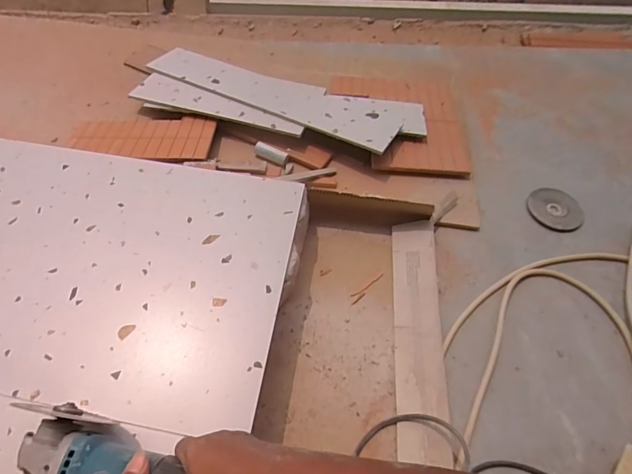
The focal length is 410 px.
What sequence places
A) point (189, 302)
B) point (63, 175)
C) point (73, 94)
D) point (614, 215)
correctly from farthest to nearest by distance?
1. point (73, 94)
2. point (614, 215)
3. point (63, 175)
4. point (189, 302)

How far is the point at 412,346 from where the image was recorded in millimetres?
629

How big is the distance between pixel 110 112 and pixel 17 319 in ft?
1.742

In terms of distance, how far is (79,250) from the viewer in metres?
0.568

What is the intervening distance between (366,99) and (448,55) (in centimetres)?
31.8

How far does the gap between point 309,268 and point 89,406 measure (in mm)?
377

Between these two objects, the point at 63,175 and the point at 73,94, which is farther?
the point at 73,94

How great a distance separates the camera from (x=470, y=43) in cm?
117.4

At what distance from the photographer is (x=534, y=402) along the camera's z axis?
609 mm

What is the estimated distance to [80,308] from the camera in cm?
52.2

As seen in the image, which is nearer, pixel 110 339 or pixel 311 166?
pixel 110 339

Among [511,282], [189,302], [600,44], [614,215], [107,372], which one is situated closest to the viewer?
[107,372]

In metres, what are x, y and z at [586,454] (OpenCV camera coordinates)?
(0.365, 0.296, 0.581)

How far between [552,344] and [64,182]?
816mm

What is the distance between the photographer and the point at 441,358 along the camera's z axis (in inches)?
24.06

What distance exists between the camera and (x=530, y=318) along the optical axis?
0.683 metres

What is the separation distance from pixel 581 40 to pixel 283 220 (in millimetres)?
1048

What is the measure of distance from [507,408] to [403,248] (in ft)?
0.915

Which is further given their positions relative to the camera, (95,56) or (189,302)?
(95,56)

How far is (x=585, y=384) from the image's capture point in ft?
2.094

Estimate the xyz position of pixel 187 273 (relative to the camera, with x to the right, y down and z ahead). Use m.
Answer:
(-0.182, 0.052, 0.560)

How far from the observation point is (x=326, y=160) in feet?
2.668

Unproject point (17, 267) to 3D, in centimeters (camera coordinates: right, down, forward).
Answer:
(-41.9, 4.3, 54.3)
